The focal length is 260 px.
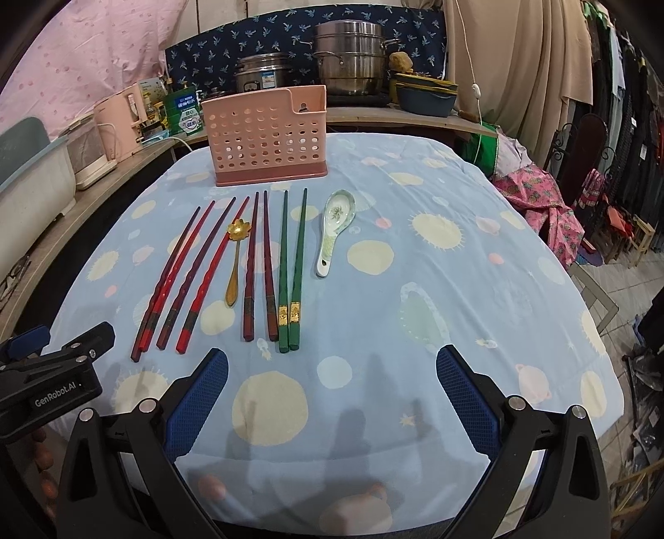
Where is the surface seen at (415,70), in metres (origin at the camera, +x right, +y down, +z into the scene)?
(0.378, -0.971, 0.857)

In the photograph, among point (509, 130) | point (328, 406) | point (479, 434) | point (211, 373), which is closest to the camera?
point (479, 434)

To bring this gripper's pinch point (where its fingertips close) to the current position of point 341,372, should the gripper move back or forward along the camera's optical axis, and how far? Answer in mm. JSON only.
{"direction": "forward", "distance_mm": 40}

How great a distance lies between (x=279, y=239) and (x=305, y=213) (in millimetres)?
53

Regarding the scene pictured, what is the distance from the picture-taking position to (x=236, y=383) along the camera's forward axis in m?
0.161

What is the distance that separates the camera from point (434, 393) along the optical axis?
0.154 meters

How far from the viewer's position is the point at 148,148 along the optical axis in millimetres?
574

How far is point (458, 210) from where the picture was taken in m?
0.309

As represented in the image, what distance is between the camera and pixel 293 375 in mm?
167

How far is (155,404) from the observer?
6.2cm

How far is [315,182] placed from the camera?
36.4 cm

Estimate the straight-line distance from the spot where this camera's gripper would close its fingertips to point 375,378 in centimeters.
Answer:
5.5

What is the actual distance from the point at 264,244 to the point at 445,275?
7.30 inches

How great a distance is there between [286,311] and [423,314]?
0.363 ft

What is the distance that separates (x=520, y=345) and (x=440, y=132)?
2.811ft

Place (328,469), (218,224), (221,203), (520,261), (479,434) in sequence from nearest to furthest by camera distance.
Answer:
(479,434), (328,469), (520,261), (218,224), (221,203)

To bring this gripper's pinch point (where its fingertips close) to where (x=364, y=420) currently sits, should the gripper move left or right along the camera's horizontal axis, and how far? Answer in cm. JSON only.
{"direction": "right", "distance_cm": 1.9}

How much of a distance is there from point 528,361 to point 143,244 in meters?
0.457

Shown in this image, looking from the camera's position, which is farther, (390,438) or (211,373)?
(390,438)

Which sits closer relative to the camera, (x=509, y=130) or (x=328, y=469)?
(x=328, y=469)

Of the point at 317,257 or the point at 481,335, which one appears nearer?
the point at 481,335

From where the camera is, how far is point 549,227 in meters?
0.635

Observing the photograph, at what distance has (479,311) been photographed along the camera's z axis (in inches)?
7.88

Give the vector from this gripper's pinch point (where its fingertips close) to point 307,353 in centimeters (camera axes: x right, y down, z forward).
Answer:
(-2.0, 1.7, 5.0)

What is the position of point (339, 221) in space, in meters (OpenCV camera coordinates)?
(0.007, -0.065, 0.286)

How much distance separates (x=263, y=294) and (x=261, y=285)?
1.1cm

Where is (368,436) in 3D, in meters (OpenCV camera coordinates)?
(0.021, 0.097, 0.137)
